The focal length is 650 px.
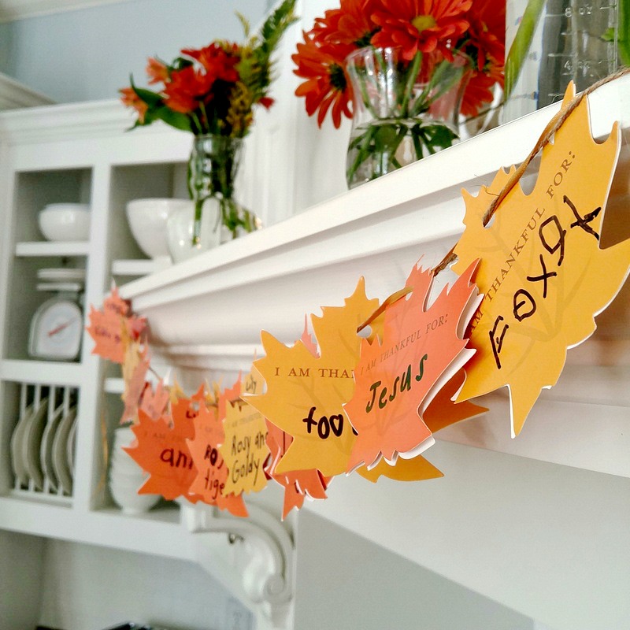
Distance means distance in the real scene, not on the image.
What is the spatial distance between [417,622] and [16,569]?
1766 millimetres

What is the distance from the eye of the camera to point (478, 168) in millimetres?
270

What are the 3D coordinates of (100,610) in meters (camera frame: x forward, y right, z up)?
(2.09, -0.68, -0.94)

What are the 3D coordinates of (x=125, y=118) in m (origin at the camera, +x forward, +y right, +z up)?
(1.79, -0.52, 0.54)

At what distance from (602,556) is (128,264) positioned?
1.61 m

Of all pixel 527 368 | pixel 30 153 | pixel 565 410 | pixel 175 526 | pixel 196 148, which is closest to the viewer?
pixel 527 368

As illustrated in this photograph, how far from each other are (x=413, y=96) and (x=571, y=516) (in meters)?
0.38

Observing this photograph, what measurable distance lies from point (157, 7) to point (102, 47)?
0.82 feet

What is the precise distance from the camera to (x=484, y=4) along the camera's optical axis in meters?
0.58

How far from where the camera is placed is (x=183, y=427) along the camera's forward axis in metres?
0.71

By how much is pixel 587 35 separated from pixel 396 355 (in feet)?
0.80

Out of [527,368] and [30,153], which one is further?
[30,153]

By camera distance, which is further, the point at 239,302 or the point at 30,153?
the point at 30,153

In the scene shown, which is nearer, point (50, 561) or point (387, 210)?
point (387, 210)

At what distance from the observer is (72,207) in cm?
191

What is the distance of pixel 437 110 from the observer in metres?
0.61

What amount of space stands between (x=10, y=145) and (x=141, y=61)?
1.77 ft

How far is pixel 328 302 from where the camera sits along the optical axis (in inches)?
18.0

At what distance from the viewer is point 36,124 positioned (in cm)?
189

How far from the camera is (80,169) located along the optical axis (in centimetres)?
221

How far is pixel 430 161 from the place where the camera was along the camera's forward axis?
30cm

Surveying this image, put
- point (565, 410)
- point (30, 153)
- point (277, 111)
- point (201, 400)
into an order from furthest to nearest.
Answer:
point (30, 153)
point (277, 111)
point (201, 400)
point (565, 410)

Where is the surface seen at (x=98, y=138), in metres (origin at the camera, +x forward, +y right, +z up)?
(1.84, -0.61, 0.50)
